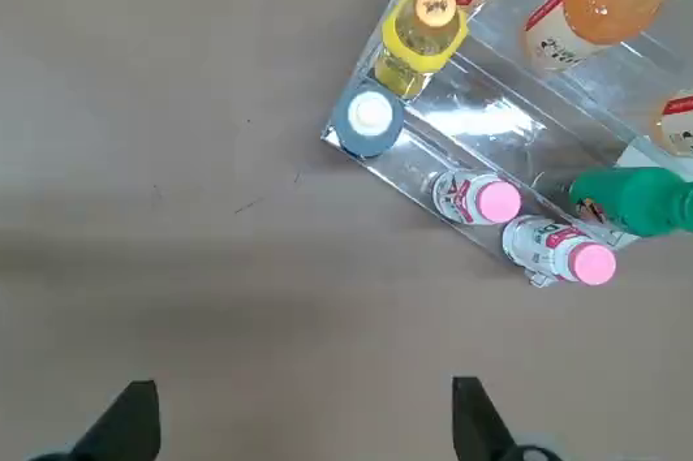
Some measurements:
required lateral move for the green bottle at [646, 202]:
Right
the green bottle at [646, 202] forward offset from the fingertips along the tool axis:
28.5 cm
